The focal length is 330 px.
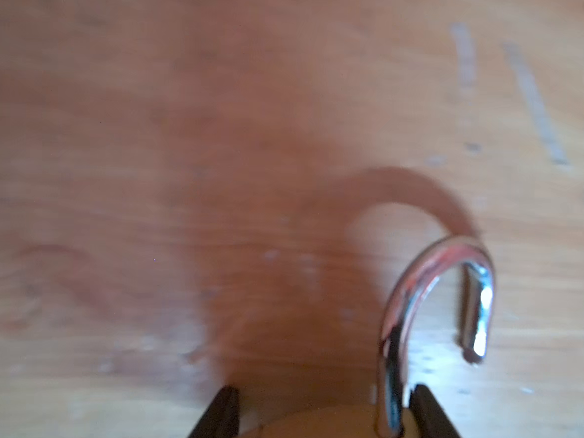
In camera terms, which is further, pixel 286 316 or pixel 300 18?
pixel 286 316

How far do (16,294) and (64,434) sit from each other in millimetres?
42

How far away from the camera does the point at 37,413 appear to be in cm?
9.9

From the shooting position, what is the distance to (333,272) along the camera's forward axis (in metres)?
0.088

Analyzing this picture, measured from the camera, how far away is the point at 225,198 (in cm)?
8.1

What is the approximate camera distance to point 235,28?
2.78 inches

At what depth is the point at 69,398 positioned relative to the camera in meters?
0.098

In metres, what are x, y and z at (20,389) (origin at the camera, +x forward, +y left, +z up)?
(0.096, 0.071, -0.042)

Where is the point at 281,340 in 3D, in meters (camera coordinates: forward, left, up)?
(0.094, 0.002, -0.032)

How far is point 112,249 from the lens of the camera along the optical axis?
0.279ft

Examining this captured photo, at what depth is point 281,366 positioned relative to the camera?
9.7 cm

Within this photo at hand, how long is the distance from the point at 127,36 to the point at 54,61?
0.62 inches

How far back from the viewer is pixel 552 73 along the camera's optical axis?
7.4 cm

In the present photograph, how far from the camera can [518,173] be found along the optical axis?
81mm

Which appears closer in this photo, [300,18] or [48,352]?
[300,18]

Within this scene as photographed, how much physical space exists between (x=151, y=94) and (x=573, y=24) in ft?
0.315

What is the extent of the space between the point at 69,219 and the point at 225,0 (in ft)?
0.190

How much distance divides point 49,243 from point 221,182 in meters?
0.043

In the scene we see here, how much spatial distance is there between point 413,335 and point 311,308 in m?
0.032

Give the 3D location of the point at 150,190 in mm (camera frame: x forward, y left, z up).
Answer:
(81, 32, 6)

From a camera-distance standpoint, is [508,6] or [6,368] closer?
[508,6]
